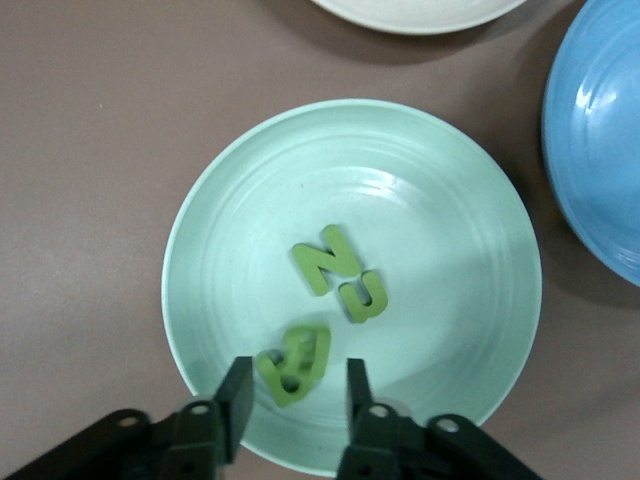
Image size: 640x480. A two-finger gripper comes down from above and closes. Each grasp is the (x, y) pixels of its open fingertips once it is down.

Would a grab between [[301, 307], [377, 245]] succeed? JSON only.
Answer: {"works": true}

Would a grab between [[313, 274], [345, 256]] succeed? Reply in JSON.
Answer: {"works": false, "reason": "too_narrow"}

